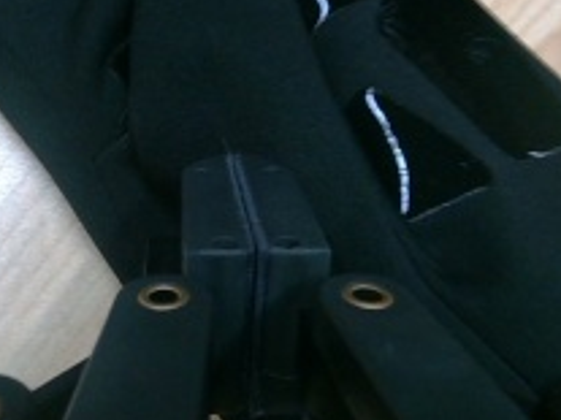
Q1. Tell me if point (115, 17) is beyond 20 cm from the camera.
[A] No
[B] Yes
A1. A

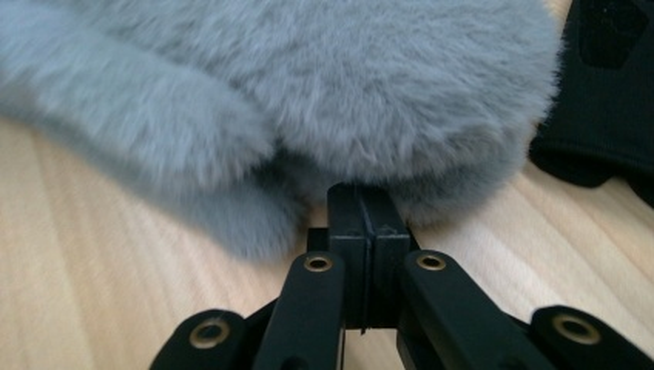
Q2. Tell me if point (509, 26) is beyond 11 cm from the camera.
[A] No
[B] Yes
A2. A

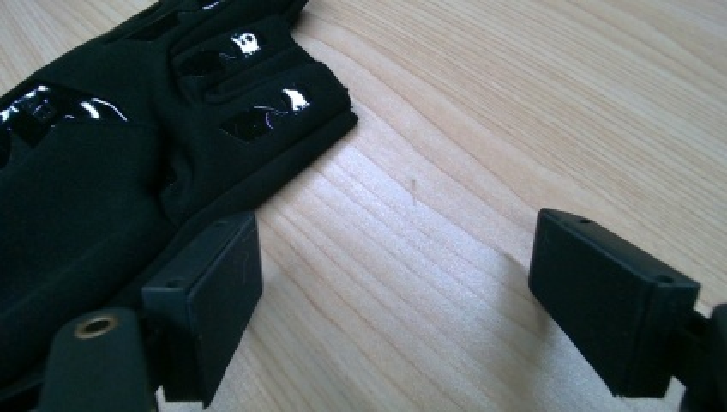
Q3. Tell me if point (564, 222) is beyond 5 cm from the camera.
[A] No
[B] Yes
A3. B

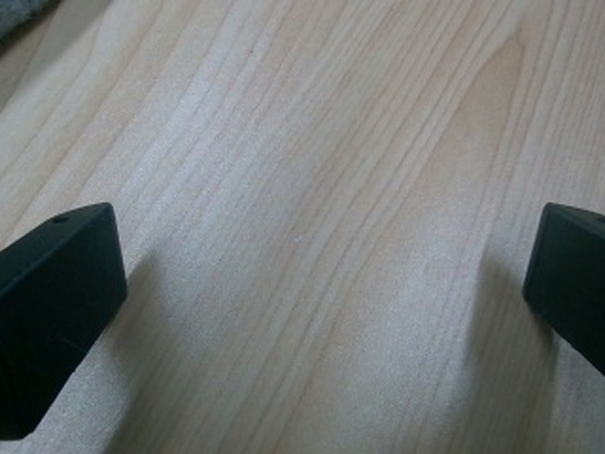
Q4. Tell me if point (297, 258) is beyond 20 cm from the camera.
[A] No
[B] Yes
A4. A

